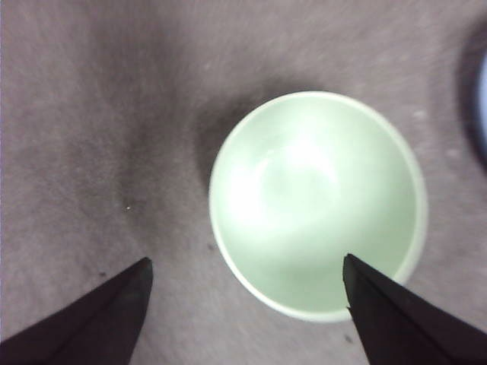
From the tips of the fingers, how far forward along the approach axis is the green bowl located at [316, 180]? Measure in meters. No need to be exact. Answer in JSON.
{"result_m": 0.14}
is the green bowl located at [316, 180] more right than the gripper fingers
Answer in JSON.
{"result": true}
